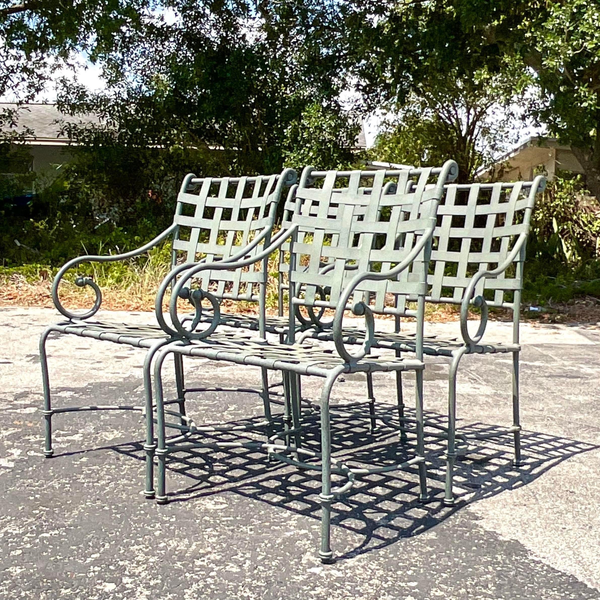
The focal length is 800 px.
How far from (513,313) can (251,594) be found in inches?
65.1

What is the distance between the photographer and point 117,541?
8.15ft

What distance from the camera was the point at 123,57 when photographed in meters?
14.3

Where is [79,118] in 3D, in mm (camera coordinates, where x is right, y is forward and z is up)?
(-4247, 15383, 3500)

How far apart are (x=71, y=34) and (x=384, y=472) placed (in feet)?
37.0

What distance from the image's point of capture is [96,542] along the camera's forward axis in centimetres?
247

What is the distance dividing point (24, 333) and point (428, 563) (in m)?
5.42

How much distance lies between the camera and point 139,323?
25.0 feet

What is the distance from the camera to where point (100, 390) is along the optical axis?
15.4 ft

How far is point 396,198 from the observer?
3135 mm

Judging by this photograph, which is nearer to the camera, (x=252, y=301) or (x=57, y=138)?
(x=252, y=301)

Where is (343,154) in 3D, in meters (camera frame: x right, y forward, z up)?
(0.72, 13.26, 2.42)

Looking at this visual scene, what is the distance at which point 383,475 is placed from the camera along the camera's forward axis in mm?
3266

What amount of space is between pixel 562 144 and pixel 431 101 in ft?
12.3

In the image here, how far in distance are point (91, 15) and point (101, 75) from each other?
6.85ft

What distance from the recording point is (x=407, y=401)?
15.4 feet

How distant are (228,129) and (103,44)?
2.47 m

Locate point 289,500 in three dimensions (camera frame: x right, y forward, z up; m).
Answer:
(-0.04, 2.93, -0.73)

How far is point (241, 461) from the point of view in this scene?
3385 millimetres

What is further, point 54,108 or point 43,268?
point 54,108

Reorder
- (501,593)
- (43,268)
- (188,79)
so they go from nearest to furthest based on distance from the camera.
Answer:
1. (501,593)
2. (43,268)
3. (188,79)

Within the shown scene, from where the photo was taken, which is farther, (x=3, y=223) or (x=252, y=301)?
(x=3, y=223)

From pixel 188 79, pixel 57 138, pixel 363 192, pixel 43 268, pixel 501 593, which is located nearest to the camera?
pixel 501 593
